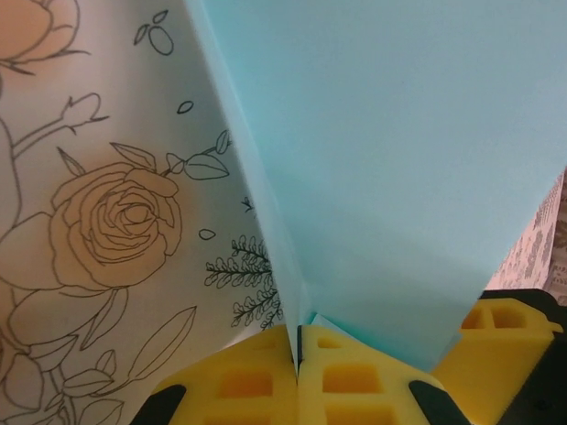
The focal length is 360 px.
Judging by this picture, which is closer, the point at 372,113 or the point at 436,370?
the point at 372,113

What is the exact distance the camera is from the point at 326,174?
98 mm

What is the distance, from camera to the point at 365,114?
9.4 centimetres

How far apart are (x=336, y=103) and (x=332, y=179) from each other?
2.0 cm

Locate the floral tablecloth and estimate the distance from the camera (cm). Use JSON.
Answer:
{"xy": [103, 221], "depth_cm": 7.0}

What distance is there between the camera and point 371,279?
0.111 m

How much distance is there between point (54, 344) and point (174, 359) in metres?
0.028

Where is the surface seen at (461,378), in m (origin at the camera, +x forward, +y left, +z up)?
(0.128, -0.065, -0.061)

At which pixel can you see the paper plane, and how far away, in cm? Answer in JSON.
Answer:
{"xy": [387, 157], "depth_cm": 9.8}

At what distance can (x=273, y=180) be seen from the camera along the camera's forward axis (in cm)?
9.8

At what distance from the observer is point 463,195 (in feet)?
0.338

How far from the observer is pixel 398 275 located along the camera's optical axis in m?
0.111

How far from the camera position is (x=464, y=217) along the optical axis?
10.5 cm

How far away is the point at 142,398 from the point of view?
0.083 metres

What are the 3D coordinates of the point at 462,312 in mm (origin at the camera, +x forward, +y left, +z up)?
(117, -59, -33)

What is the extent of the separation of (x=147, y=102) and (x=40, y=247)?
34mm

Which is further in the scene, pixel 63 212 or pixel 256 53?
pixel 256 53

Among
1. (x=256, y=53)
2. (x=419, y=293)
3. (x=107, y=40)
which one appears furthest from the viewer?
(x=419, y=293)

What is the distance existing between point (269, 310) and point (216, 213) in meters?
0.038
